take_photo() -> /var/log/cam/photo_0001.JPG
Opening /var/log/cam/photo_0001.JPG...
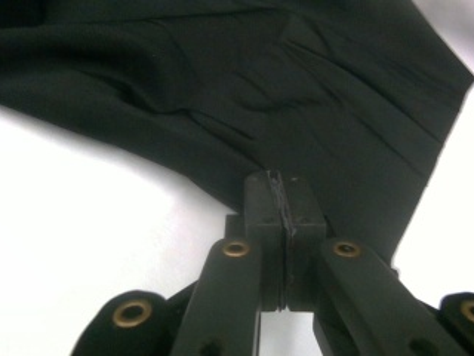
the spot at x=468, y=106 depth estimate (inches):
7.6
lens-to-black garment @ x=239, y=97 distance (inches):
6.3
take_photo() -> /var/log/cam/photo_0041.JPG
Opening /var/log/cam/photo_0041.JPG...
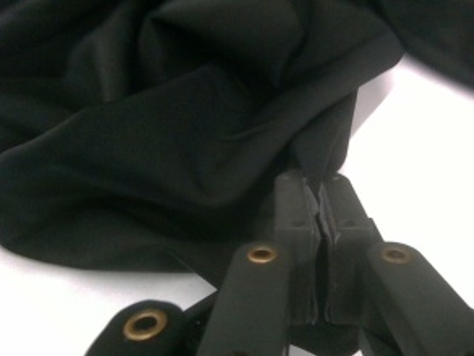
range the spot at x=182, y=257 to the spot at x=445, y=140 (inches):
5.4
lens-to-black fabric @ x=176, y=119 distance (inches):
5.3
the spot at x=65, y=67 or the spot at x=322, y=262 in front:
spot at x=322, y=262
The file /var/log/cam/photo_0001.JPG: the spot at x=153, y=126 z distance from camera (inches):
4.6
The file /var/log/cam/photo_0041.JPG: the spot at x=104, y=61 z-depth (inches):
6.0
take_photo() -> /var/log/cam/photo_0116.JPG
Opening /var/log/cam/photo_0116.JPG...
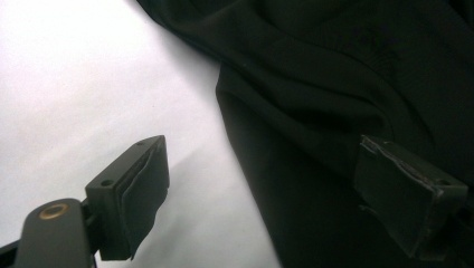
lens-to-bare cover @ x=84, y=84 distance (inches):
5.2
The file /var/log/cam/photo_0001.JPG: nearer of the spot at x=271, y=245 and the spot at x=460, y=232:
spot at x=271, y=245
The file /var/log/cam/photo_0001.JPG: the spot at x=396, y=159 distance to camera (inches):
6.4
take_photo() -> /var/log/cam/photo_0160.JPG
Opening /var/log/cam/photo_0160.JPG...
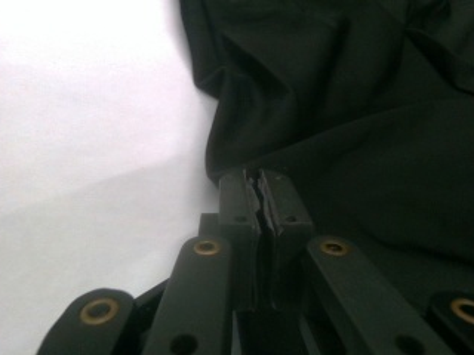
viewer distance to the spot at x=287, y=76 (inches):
6.7
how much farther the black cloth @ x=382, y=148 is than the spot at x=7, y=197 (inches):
3.0
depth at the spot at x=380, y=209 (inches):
6.6
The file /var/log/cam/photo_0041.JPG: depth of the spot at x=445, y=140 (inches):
6.4
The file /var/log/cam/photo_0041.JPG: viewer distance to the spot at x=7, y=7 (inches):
6.4
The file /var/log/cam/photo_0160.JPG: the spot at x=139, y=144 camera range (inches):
5.3
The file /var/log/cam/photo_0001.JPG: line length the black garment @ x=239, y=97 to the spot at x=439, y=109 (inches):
4.8
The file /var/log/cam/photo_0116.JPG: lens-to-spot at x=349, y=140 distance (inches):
4.7
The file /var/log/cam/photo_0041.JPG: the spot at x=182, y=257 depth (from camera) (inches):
4.2
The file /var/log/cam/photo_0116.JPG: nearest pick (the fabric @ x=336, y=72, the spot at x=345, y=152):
spot at x=345, y=152
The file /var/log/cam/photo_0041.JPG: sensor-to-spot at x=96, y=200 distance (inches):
4.8
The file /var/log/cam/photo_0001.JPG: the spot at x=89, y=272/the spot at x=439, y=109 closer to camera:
spot at x=89, y=272
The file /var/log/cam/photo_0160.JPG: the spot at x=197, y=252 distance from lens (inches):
2.6
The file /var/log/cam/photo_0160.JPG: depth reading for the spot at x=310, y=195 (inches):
6.0
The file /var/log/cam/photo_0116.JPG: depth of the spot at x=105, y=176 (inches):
2.5
